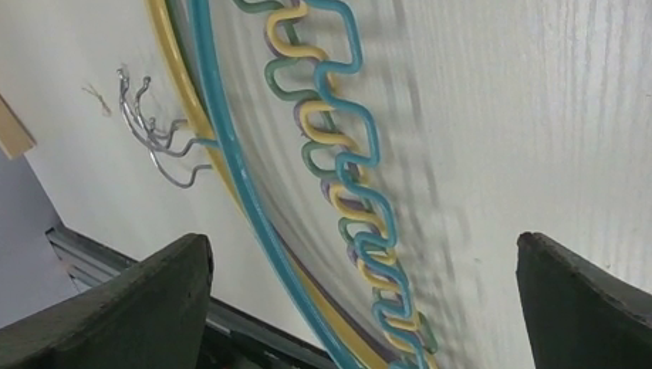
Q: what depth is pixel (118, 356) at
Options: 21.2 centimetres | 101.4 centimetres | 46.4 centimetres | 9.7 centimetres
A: 9.7 centimetres
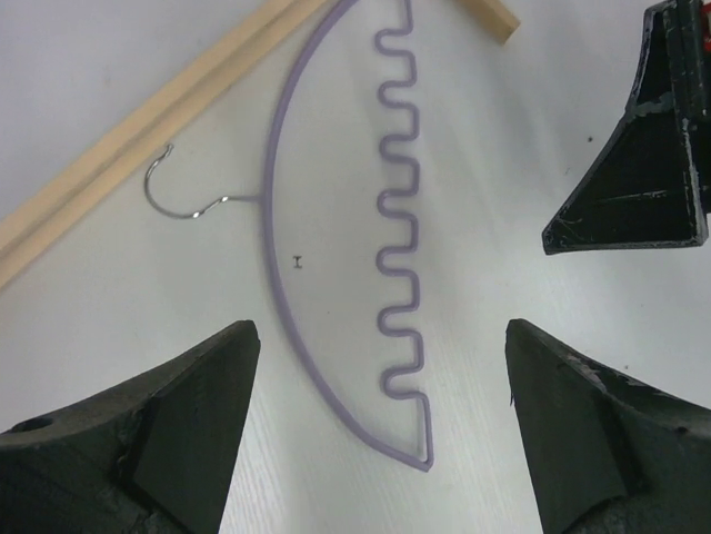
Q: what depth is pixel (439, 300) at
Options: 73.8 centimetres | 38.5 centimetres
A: 38.5 centimetres
